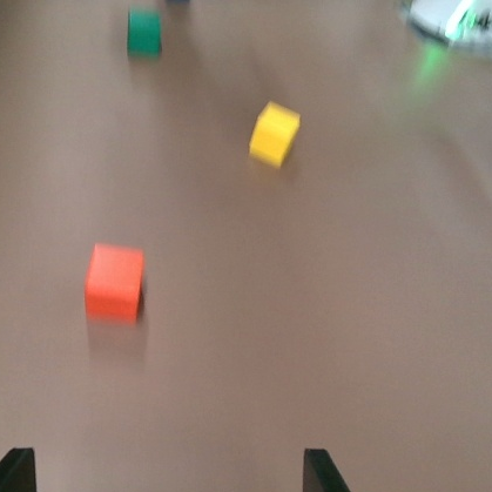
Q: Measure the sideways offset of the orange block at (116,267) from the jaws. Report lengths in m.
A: left 0.07 m
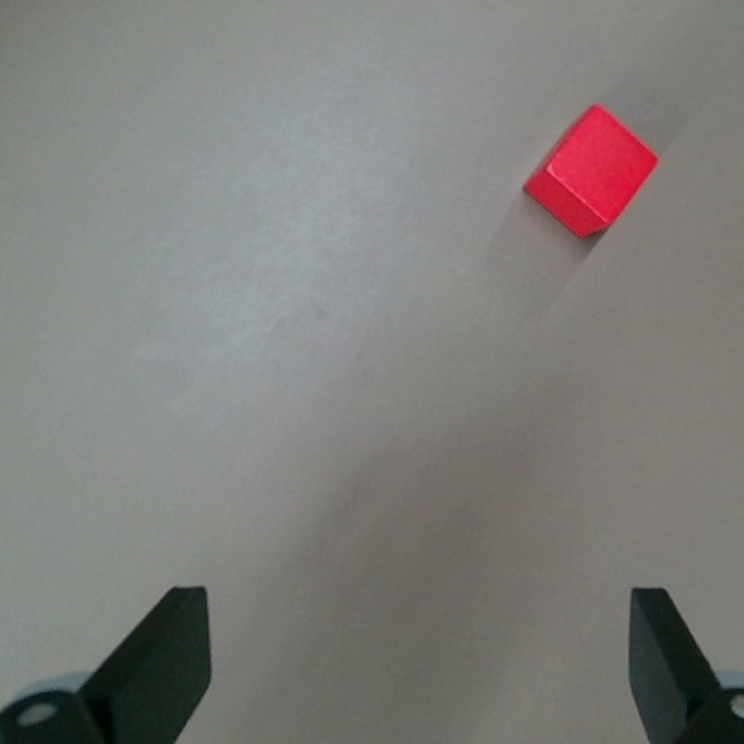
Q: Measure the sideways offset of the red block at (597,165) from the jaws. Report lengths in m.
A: right 0.08 m
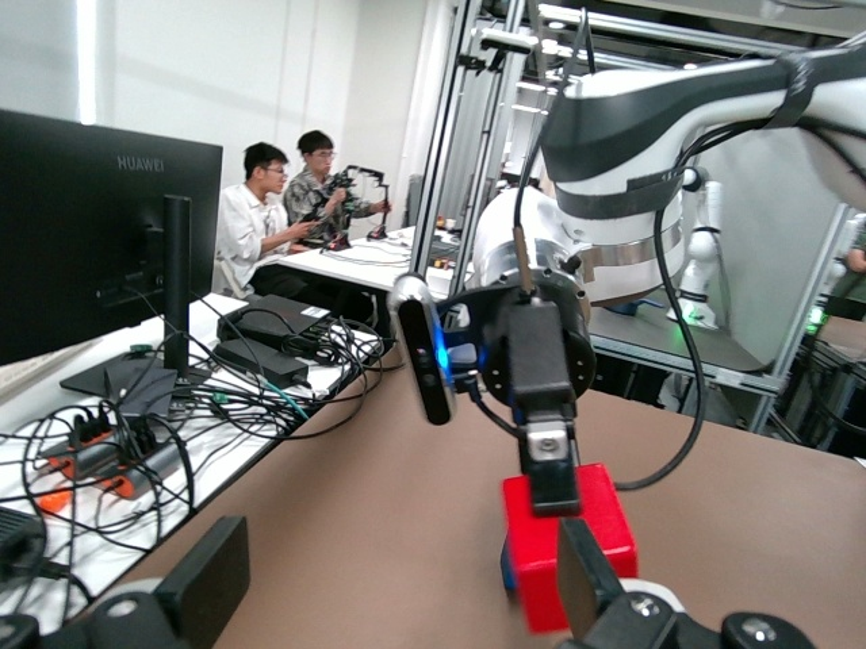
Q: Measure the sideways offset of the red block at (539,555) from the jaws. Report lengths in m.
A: right 0.07 m
